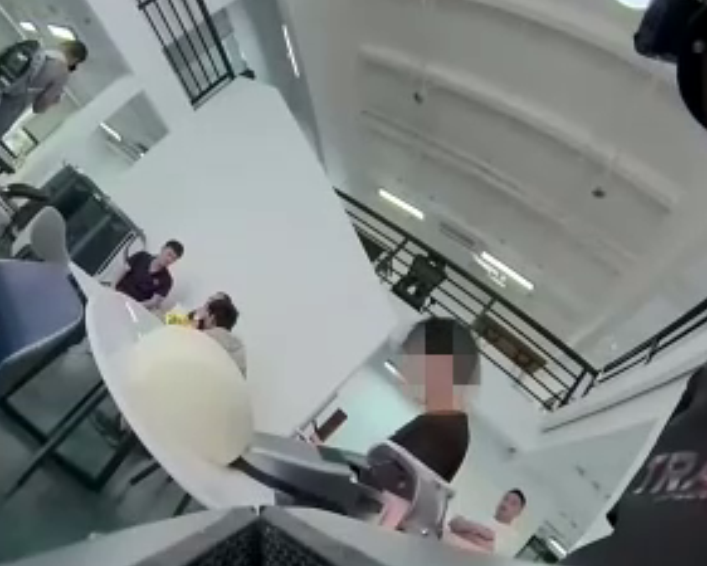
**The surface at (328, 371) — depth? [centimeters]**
Approximately 288.7 cm.

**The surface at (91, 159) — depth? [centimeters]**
Approximately 412.8 cm.

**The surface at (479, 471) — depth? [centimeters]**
Approximately 426.1 cm.

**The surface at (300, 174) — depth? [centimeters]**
Approximately 373.1 cm.

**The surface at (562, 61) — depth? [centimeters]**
Approximately 436.6 cm.

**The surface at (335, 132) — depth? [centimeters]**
Approximately 701.2 cm.

